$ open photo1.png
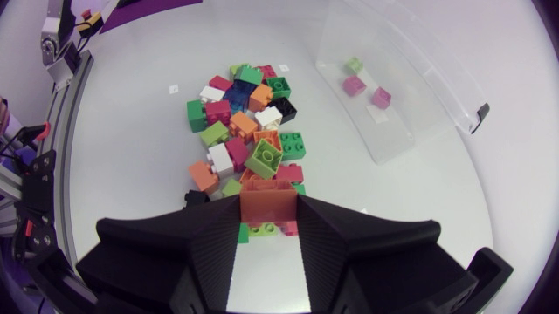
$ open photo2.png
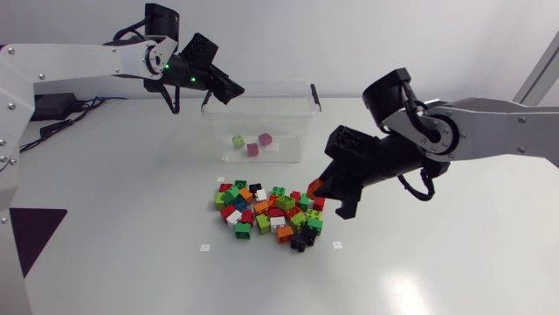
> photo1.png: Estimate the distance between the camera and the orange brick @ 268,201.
10 centimeters
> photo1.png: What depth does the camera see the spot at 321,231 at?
6 centimeters
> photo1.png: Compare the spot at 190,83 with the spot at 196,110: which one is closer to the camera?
the spot at 196,110
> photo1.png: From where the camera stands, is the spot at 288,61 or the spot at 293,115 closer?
the spot at 293,115
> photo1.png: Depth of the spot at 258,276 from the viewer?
19 centimeters
